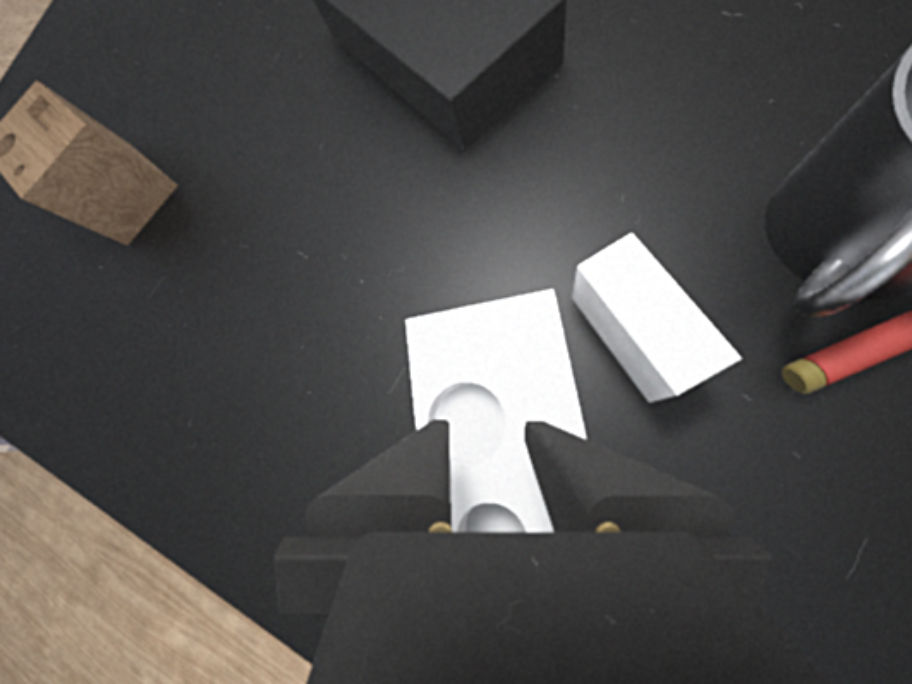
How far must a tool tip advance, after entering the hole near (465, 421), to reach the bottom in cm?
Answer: Roughly 1.5 centimetres
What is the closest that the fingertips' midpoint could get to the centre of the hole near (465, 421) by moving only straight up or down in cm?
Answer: Roughly 1.7 centimetres
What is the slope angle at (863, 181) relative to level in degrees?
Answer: Roughly 90°
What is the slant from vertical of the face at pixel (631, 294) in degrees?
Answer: Roughly 90°
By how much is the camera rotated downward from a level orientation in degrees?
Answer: Roughly 71°
